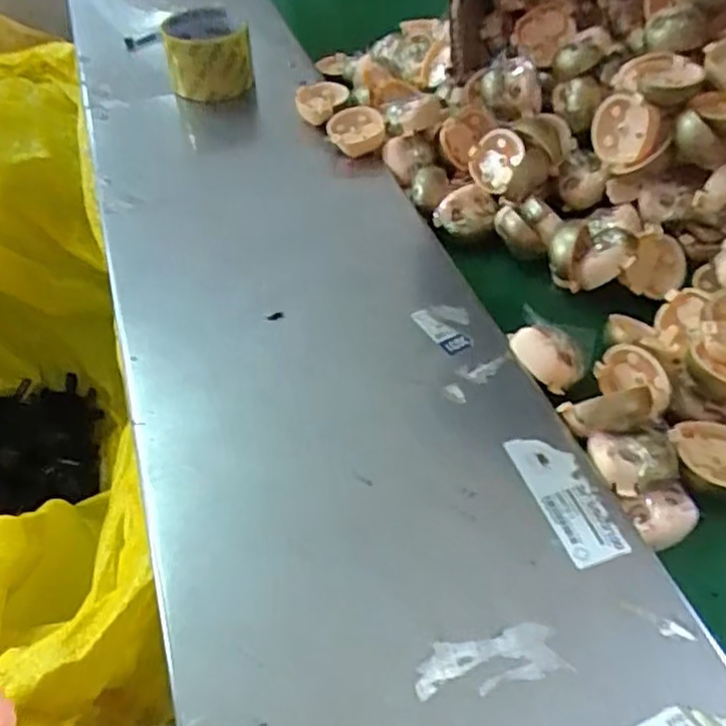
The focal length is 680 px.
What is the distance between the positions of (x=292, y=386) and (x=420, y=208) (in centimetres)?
21.8

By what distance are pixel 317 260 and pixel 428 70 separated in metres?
0.318

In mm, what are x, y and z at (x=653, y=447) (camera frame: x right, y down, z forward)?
(159, 46, 375)

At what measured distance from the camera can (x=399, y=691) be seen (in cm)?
30.0

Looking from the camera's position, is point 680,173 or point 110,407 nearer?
point 680,173

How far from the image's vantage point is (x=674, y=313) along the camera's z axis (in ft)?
1.503

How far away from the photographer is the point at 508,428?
15.45 inches

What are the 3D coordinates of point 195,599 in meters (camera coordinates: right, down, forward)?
(-0.082, 0.115, 0.328)

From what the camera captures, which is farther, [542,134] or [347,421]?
[542,134]

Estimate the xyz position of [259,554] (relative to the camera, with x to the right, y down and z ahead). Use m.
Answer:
(-0.053, 0.098, 0.345)

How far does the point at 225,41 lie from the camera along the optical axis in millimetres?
597

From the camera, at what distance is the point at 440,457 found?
1.253ft

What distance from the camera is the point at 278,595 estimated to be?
0.331 meters

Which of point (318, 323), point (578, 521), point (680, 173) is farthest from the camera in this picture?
point (680, 173)

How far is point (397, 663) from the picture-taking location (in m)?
0.308

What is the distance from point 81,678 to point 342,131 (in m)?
0.453

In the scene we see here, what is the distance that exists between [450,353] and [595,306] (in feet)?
0.419

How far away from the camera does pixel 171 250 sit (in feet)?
1.711

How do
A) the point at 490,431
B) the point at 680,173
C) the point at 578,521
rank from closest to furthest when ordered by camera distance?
the point at 578,521
the point at 490,431
the point at 680,173

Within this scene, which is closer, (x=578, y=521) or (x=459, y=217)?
(x=578, y=521)

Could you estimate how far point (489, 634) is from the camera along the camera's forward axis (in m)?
0.317

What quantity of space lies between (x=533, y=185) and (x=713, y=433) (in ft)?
0.730

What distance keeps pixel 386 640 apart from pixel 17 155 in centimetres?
73.9
